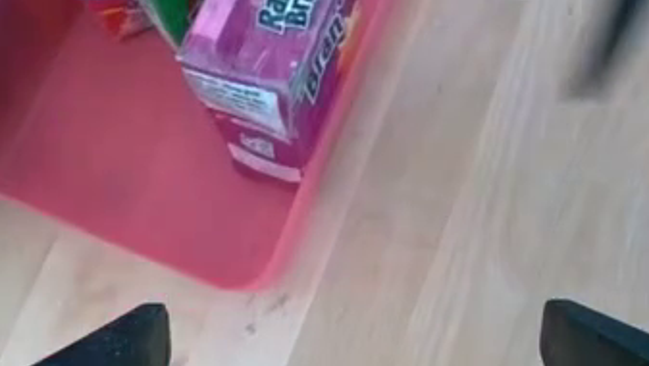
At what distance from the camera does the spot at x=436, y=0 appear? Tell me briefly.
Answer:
It's about 0.343 meters away.
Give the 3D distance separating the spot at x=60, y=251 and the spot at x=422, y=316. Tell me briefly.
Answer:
0.190 meters or so.
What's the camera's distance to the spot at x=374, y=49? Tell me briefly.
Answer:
That's 0.338 meters.
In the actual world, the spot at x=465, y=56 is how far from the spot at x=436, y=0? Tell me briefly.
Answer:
I get 0.036 meters.
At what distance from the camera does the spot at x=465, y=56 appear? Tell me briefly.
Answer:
Estimated at 0.332 meters.
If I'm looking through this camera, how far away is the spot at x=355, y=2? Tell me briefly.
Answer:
It's 0.244 meters away.
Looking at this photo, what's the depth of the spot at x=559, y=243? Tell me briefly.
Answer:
Roughly 0.302 meters.
